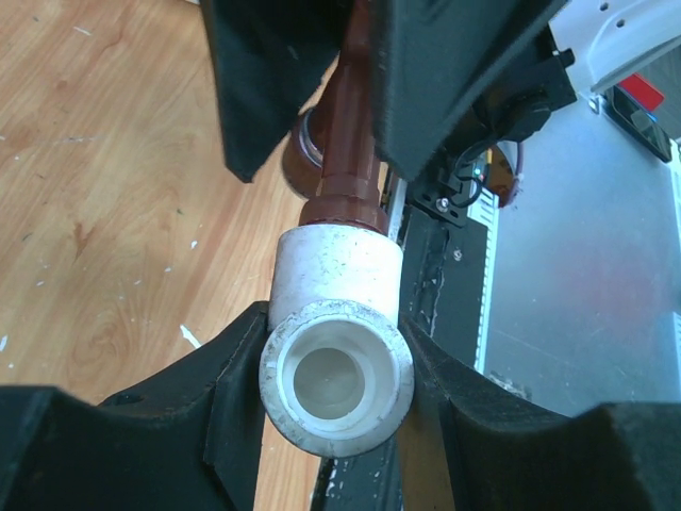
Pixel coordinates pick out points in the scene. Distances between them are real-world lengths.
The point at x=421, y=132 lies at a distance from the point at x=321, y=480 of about 11.0 in.
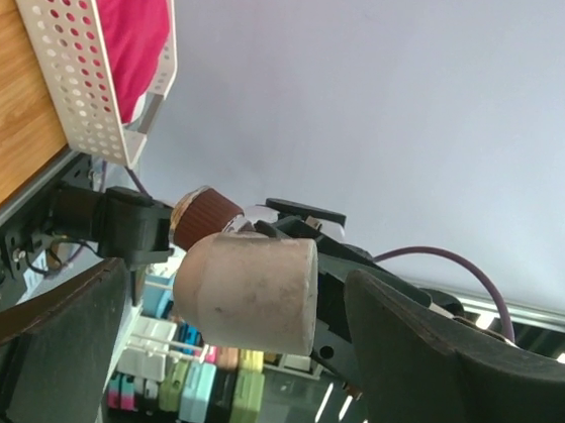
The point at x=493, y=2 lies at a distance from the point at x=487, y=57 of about 2.9 in.
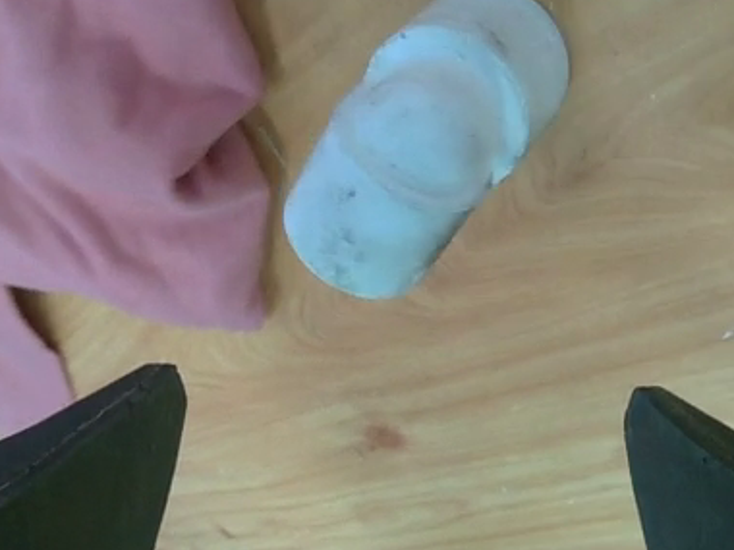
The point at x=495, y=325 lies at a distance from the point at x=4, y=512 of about 6.5 in.
